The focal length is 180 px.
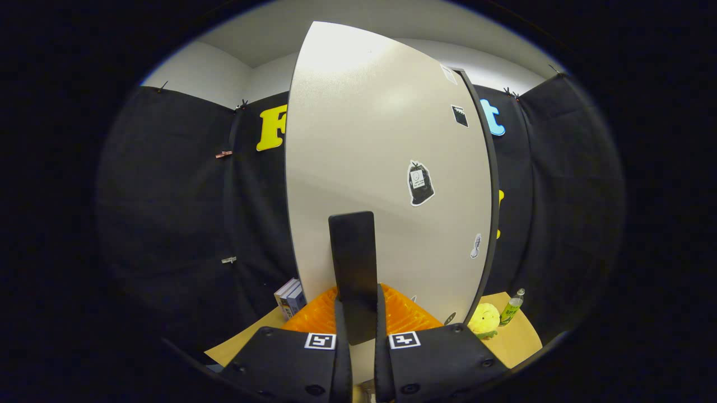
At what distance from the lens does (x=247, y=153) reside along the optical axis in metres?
0.812

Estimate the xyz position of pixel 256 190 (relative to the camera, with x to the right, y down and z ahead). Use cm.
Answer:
(-53.3, -10.8, 80.6)

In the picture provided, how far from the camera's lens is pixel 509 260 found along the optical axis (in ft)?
2.249

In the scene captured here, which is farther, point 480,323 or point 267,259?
point 267,259

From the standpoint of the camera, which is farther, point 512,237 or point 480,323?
point 512,237

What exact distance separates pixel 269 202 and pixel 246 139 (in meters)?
0.462

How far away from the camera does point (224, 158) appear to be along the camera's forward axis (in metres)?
0.805

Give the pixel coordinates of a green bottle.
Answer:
(511, 309)

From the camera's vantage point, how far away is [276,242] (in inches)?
31.65

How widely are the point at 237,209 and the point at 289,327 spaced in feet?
3.188

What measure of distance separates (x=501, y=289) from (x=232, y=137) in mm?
1854

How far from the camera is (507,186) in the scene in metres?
0.662

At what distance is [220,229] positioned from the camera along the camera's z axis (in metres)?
0.756

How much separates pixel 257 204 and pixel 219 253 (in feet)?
1.261

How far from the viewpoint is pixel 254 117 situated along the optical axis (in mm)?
798

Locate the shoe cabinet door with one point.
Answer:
[386, 168]

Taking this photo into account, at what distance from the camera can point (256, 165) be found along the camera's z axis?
80.8 centimetres

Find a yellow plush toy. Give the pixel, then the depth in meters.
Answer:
(483, 319), 0.377 meters

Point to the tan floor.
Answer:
(515, 341)

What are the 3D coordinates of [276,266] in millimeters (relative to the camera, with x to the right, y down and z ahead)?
(-435, 337, 817)

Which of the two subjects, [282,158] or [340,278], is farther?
[282,158]
